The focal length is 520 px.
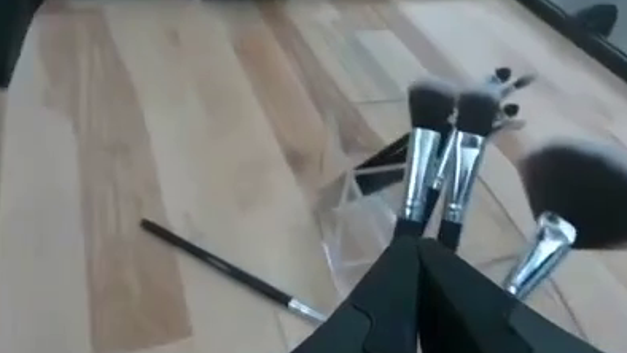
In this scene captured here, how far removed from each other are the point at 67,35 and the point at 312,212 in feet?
0.923

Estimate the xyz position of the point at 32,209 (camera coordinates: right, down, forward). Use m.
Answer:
(-0.161, 0.019, 0.317)

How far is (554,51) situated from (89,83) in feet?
1.545

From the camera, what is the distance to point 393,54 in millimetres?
505

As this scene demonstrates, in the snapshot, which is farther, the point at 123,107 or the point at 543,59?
the point at 543,59

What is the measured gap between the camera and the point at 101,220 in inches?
12.42

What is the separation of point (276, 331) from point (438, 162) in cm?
12.0

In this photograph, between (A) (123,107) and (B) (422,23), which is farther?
(B) (422,23)

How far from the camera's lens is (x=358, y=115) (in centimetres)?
42.2

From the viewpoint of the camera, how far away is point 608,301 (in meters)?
0.305

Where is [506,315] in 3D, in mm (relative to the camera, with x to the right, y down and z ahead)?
(26, 19, 69)

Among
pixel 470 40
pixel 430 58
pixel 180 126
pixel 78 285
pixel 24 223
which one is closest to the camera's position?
pixel 78 285

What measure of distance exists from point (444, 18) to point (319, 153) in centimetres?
30.2

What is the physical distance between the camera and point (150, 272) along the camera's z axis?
0.956ft

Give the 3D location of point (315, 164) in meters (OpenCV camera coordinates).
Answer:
(0.003, -0.009, 0.371)

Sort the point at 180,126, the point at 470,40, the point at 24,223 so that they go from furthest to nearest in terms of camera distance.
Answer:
the point at 470,40
the point at 180,126
the point at 24,223

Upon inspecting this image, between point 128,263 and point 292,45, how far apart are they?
275mm

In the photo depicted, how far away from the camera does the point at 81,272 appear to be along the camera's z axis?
0.288 m

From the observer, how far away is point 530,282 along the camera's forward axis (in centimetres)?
20.7

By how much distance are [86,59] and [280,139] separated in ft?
0.589

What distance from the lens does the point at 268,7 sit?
547 mm

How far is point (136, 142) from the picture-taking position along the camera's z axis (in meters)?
0.370

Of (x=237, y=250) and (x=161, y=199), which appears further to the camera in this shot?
(x=161, y=199)
